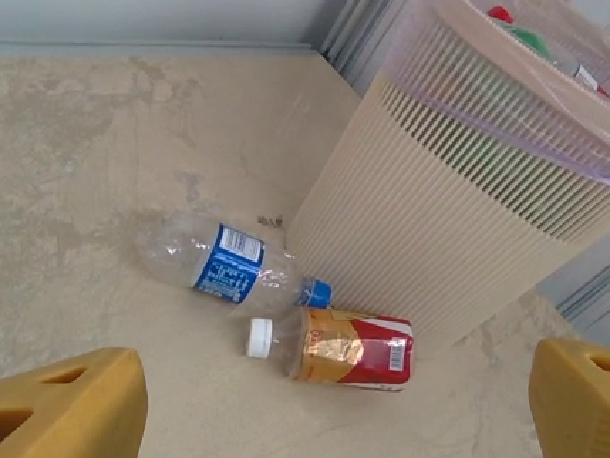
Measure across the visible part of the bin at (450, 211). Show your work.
Real size ≈ 20.4 cm
Edge pixels: (364, 95), (586, 247)
Apparent size = √((586 − 364)² + (247 − 95)²) = 269 px
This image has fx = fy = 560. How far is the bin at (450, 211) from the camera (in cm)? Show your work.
Distance from the camera = focal length × real size / apparent size = 560 × 20.4 / 269 = 42.5 cm
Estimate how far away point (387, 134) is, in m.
0.424
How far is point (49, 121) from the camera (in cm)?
52.0
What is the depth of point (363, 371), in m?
0.431
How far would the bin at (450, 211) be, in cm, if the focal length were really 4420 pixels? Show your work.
Distance from the camera = focal length × real size / apparent size = 4420 × 20.4 / 269 = 335.2 cm
